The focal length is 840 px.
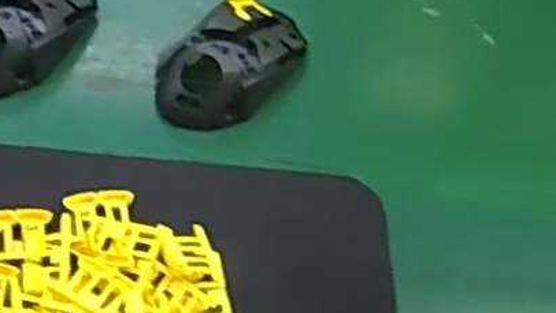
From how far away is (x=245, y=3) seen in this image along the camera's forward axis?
56.1cm

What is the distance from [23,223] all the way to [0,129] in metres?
0.089

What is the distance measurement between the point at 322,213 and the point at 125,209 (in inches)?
4.41

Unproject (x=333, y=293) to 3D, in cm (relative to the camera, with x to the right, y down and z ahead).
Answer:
(3.0, 7.5, 46.5)

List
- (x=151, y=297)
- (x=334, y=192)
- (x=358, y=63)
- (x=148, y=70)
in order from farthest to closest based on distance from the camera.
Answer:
1. (x=358, y=63)
2. (x=148, y=70)
3. (x=334, y=192)
4. (x=151, y=297)

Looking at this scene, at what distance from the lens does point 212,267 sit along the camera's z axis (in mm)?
432

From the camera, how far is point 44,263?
0.420 meters

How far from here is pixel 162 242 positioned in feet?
1.416

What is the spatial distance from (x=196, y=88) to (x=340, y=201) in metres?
0.111

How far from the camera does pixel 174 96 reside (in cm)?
50.9

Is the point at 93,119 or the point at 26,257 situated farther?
the point at 93,119

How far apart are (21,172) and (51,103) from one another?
0.052m

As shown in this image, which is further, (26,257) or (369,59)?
(369,59)

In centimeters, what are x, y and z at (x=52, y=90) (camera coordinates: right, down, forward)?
(-14.3, -4.2, 52.1)

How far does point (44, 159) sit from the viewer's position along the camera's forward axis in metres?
0.493

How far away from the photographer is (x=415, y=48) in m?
0.819

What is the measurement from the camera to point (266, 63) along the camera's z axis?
526mm

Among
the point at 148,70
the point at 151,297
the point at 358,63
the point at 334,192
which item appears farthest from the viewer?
the point at 358,63

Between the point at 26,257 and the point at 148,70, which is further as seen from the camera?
the point at 148,70

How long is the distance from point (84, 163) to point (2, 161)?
4.9 centimetres

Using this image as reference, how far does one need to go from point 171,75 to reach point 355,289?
0.171 metres

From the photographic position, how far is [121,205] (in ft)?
1.478

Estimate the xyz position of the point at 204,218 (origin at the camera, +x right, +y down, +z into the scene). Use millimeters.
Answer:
(-42, 36, 485)
